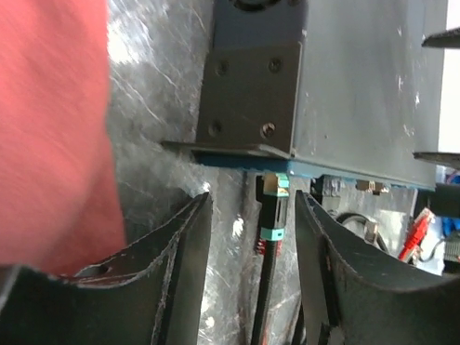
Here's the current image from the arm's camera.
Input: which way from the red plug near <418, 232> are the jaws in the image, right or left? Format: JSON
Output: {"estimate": "left"}
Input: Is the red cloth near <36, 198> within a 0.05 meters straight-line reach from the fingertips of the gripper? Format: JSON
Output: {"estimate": false}
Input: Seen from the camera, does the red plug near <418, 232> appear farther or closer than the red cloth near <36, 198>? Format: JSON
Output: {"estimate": "farther"}
